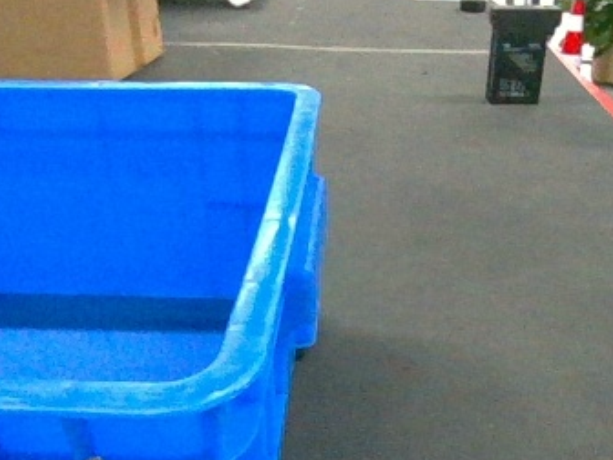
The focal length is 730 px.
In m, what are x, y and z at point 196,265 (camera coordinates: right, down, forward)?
(-0.079, 0.026, 0.533)

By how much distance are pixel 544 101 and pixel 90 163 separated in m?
0.811

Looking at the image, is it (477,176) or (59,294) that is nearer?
(59,294)

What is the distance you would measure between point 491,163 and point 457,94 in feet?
0.987

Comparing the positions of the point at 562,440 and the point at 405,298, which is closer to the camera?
the point at 562,440

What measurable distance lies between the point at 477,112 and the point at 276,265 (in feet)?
2.815

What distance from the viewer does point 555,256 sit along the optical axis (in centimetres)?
65.3

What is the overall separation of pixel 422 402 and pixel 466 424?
32mm

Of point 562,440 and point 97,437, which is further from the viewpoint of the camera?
point 562,440

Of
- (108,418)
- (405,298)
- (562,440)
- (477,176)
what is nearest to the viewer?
(108,418)

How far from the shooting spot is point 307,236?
36.0cm

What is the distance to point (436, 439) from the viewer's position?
0.418 m

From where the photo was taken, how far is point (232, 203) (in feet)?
1.666

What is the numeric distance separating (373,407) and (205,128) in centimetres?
20.8

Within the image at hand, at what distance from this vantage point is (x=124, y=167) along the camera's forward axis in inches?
19.75

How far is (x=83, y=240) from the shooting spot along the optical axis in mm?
530

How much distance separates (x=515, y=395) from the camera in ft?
1.503

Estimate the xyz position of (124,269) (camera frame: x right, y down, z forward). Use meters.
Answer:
(-0.131, 0.029, 0.539)

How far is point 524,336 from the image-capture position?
0.525 meters

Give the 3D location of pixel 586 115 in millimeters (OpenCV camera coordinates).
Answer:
(399, -161, 1053)

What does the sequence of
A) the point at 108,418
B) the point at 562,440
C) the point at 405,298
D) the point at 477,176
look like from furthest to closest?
the point at 477,176, the point at 405,298, the point at 562,440, the point at 108,418

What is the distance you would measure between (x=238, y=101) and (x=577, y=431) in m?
0.292

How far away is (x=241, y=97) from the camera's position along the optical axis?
0.475 meters
